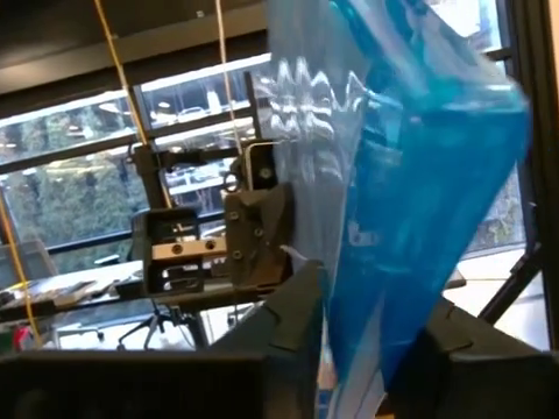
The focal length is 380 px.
Input: Tell me how far into the scene point 22,162 sits, measured from the camera. Answer in metres. Round it. Leave out the unit.
Output: 3.6
Input: I want the one farther from the camera, point 445,362 or point 197,76.
Output: point 197,76
Input: Estimate, in the real 3D scene, the distance from point 445,362 to point 139,105. Answer in metres. Round it. Leave out the unit.
Output: 3.8
